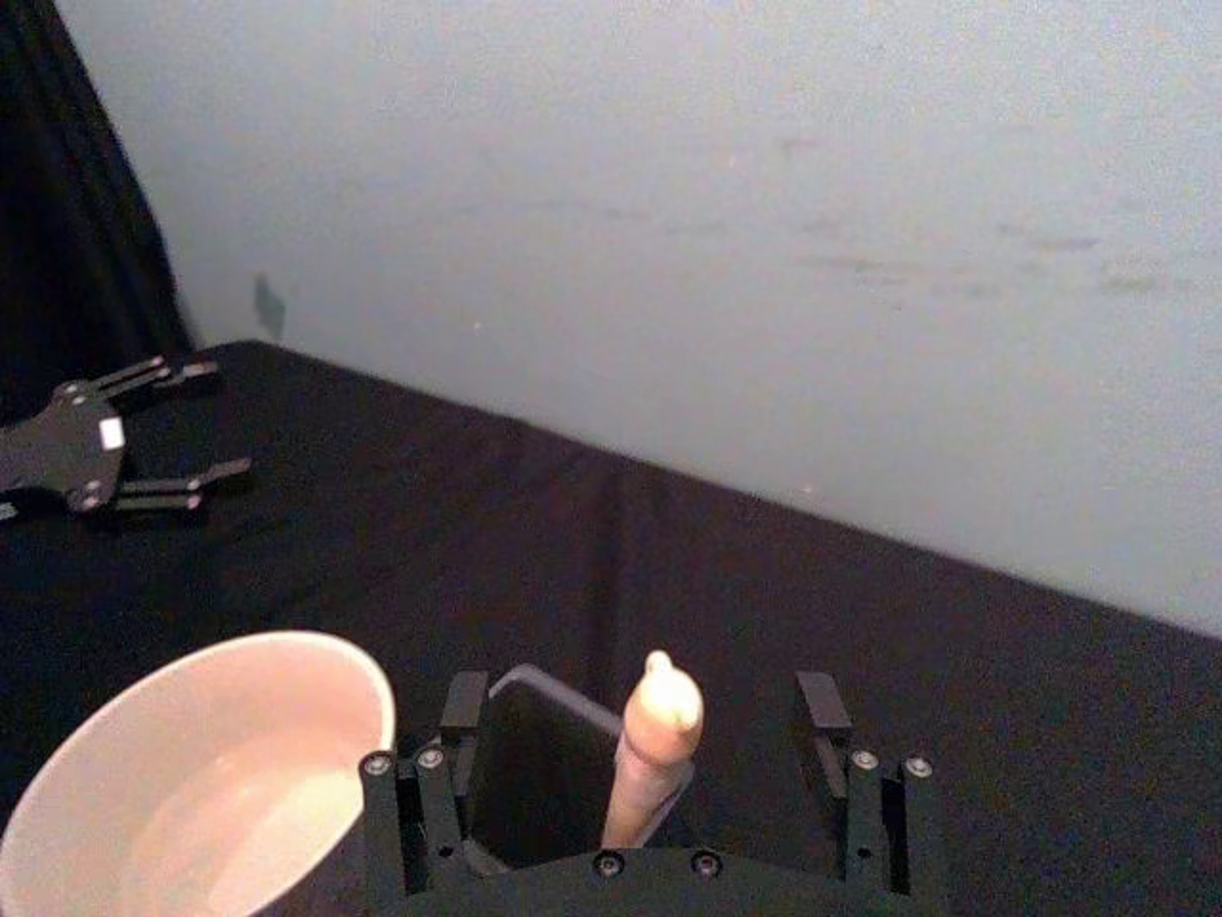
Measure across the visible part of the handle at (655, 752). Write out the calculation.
Actual span ≈ 1.7 cm
Endpoints: (616, 745), (691, 760)
Span in the image = sqrt((691 - 616)^2 + (760 - 745)^2) = 76 px
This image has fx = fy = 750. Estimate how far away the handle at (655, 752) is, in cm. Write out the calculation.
Depth = focal length * actual span / span in the image = 750 * 1.7 / 76 = 16.8 cm
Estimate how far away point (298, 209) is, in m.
0.681
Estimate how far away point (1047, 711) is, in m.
0.337
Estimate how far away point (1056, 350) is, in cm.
34.7
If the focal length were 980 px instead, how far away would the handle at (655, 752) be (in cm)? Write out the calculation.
Depth = focal length * actual span / span in the image = 980 * 1.7 / 76 = 21.9 cm
